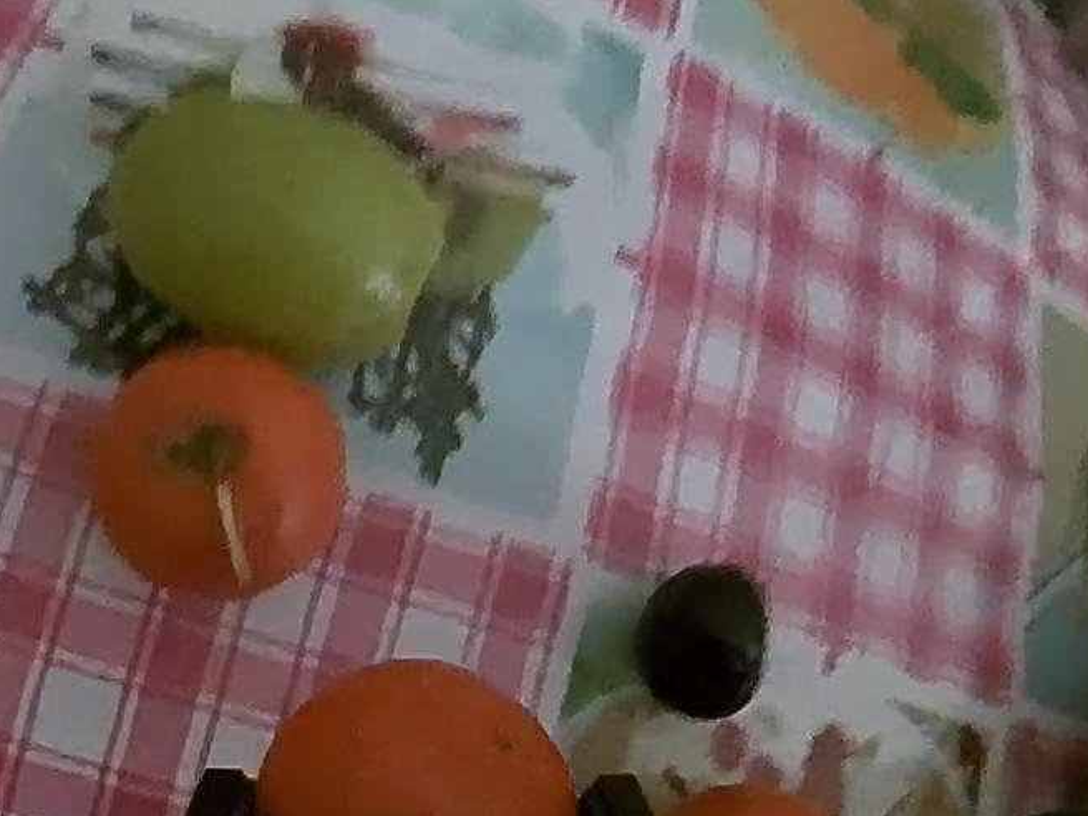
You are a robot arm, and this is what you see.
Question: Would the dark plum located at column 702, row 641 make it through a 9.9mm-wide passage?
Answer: No.

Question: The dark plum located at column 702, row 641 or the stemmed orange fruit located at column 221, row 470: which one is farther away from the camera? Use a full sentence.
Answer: Of the dark plum located at column 702, row 641 and the stemmed orange fruit located at column 221, row 470, the one sitting further away is the dark plum.

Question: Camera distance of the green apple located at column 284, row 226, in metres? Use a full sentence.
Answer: The green apple located at column 284, row 226 has a depth from the camera of 0.139m.

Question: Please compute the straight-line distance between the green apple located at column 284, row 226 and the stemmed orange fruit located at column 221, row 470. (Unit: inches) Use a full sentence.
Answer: The distance of the green apple located at column 284, row 226 from the stemmed orange fruit located at column 221, row 470 is about 1.4in.

